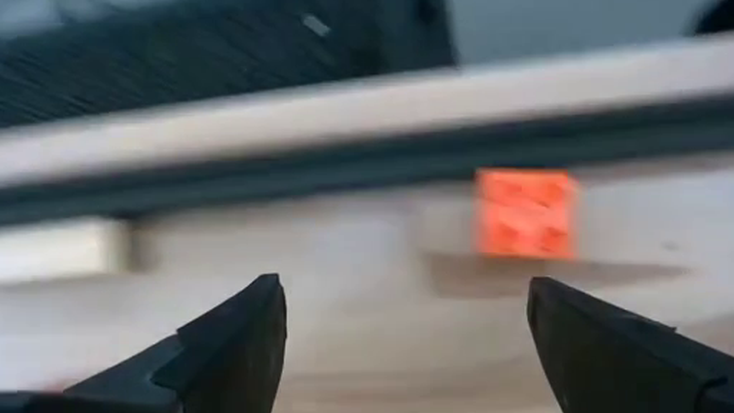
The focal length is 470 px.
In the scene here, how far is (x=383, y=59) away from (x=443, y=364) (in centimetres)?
14.3

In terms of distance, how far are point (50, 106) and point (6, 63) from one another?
0.040 metres

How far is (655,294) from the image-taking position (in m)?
0.187

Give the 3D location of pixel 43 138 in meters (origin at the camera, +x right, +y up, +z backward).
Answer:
(-0.155, 0.033, -0.223)

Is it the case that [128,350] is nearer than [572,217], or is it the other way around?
[572,217]

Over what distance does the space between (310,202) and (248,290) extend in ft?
0.377

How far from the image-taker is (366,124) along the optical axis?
7.65 inches

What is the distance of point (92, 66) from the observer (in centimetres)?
24.8

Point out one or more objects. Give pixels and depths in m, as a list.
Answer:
- orange block (526, 214): 0.179 m

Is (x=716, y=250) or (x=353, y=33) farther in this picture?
(x=353, y=33)

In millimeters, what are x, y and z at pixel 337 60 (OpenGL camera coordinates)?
(-14, 70, -228)

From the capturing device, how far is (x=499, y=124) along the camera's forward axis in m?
0.185

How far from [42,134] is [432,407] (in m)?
0.223

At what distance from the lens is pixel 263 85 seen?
232mm

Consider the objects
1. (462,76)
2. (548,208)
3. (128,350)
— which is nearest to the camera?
(548,208)

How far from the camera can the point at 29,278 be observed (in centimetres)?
21.5

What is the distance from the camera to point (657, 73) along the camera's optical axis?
18.1cm

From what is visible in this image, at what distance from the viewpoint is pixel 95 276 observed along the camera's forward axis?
0.736ft
